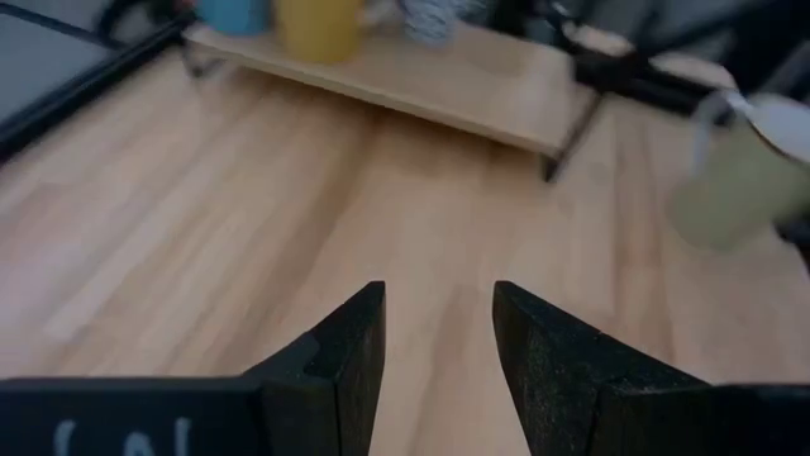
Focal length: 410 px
Q: Looking from the bottom of the picture upward, is the cream mug @ (x=747, y=188) seen later than the light blue mug @ (x=229, y=19)?
A: No.
Q: To centre the cream mug @ (x=747, y=188) by trimming the frame, which side should I trim, left or right?
A: Left.
Q: To line up the gripper with the cream mug @ (x=747, y=188), which way, left or right, should the gripper be moved in the camera's view?
A: Right.
Q: Is the light blue mug @ (x=229, y=19) closer to the image's left edge than to its right edge?
A: Yes.
